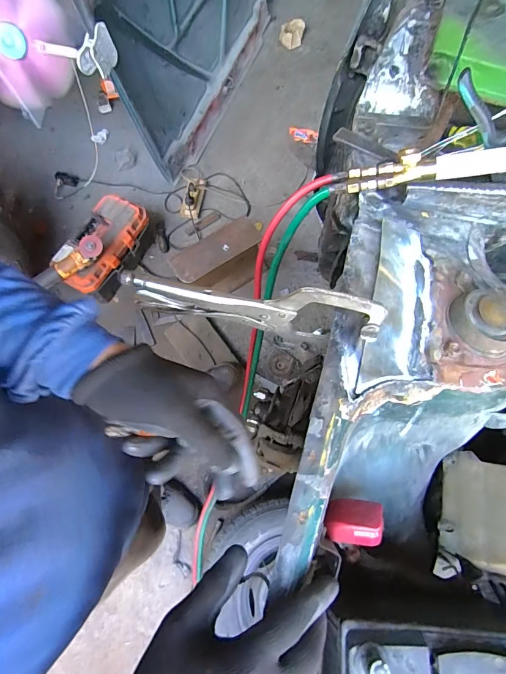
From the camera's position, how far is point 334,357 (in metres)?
0.388

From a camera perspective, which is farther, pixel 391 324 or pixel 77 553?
pixel 391 324

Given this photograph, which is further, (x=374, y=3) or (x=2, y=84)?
(x=2, y=84)

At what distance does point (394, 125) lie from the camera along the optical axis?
58.1cm

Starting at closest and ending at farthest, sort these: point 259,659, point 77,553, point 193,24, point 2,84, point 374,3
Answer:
point 259,659 → point 77,553 → point 374,3 → point 2,84 → point 193,24

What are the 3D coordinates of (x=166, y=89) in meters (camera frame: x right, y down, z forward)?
(-0.352, -1.007, 1.497)

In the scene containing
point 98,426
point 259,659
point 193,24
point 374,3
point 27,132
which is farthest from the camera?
point 27,132

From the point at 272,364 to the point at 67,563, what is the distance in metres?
1.178

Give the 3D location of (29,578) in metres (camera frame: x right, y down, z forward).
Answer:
(-0.151, 0.162, 0.259)

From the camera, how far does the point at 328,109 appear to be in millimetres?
763

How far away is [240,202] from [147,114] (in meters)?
0.505

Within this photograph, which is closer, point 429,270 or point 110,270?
point 429,270

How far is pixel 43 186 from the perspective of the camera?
5.636 feet

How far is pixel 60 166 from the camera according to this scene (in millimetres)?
1800

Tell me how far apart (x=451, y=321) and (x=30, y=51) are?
1.327m

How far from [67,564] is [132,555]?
0.394m

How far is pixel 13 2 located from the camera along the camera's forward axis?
1.002 m

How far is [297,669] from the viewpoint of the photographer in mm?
286

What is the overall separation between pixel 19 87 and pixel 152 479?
1363mm

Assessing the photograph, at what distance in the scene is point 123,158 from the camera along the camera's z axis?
171.3cm

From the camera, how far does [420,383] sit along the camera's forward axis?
385 millimetres

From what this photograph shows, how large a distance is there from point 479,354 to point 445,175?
0.237 metres

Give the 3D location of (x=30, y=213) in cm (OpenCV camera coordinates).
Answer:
(-104.3, -58.0, 174.6)
